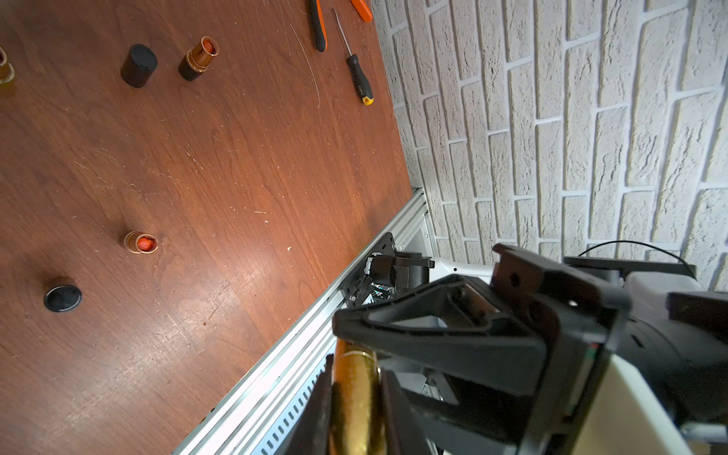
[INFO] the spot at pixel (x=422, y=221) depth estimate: 75.9 cm
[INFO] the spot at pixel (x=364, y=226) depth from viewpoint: 55.3 cm
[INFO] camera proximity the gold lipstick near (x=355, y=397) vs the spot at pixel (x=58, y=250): The gold lipstick near (x=355, y=397)
